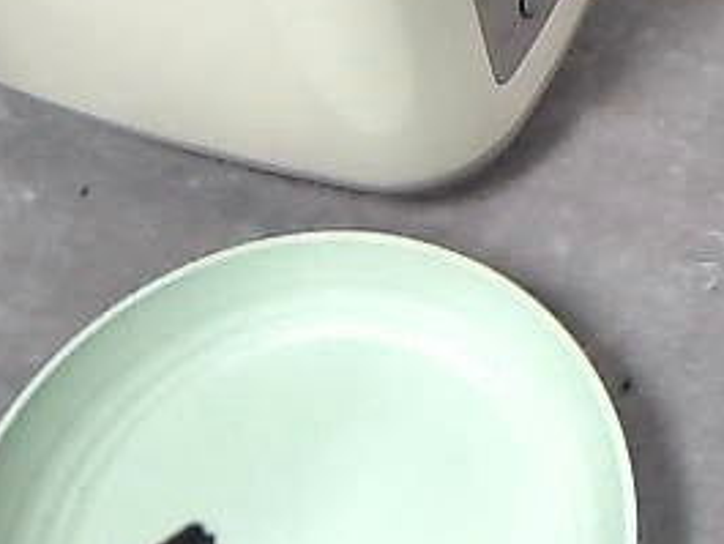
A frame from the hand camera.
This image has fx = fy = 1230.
Point x=88, y=214 has a depth from the camera of 18 in.
Point x=443, y=422 has a depth from the camera of 15 in.
Point x=678, y=427 has a depth from the camera of 14 in.
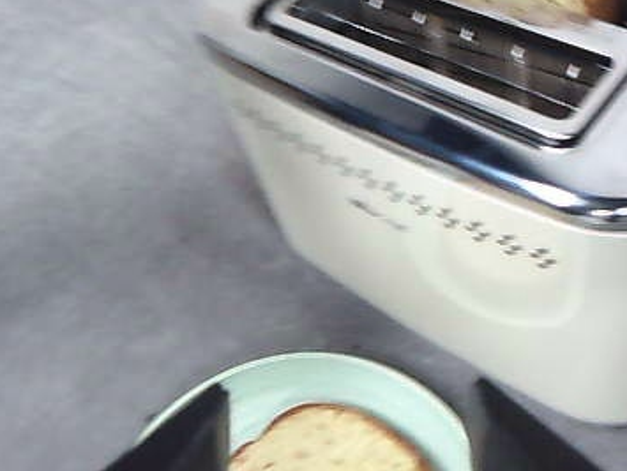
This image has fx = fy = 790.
Point x=590, y=71 has a depth from the camera of 12 in.
Point x=624, y=78 has a depth from the camera of 11 in.
Point x=537, y=85 has a depth from the camera of 13 in.
